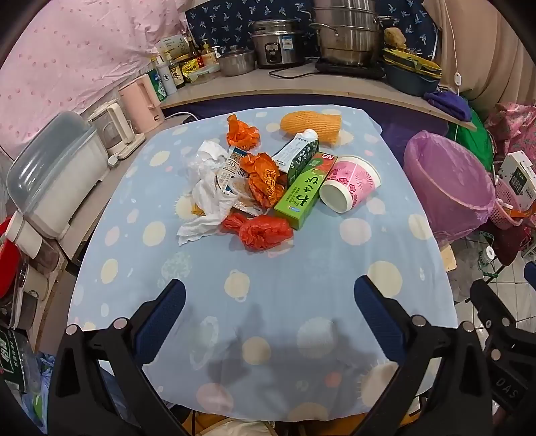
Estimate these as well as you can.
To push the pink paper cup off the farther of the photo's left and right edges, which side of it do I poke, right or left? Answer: Right
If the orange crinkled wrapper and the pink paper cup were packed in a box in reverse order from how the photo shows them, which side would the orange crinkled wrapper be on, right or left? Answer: Right
